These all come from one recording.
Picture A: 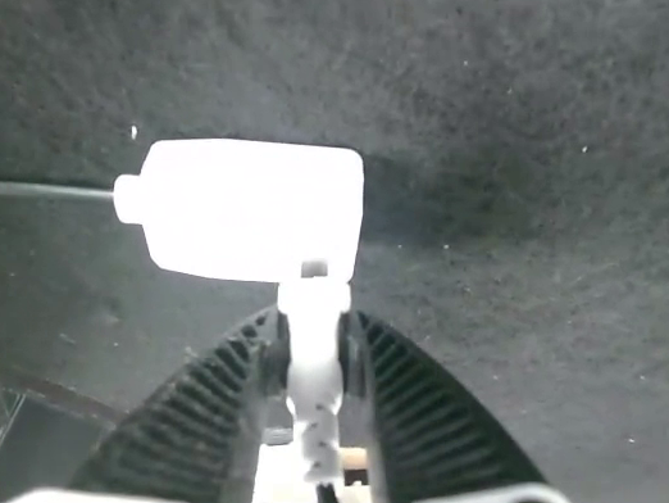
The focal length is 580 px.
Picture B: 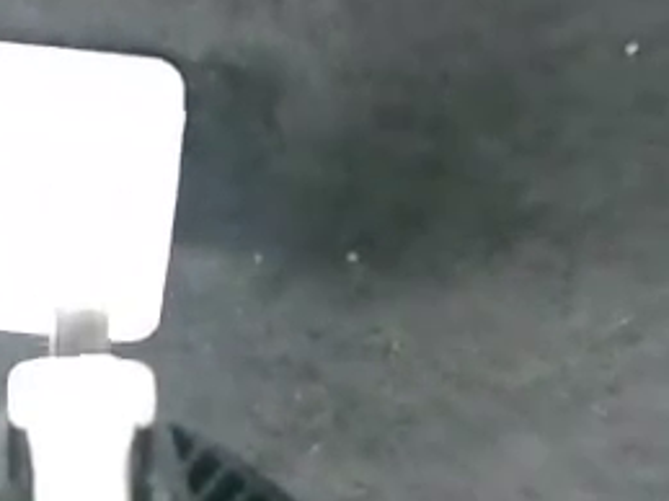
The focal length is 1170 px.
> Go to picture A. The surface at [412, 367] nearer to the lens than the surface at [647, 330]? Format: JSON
{"result": true}
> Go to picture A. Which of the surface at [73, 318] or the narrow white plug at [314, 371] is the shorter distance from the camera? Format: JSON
{"result": "narrow white plug at [314, 371]"}
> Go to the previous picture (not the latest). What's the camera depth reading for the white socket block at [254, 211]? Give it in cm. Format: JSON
{"result_cm": 13.1}
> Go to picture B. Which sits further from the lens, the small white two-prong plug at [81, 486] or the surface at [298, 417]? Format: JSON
{"result": "surface at [298, 417]"}
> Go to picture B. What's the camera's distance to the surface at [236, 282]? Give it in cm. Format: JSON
{"result_cm": 15.7}
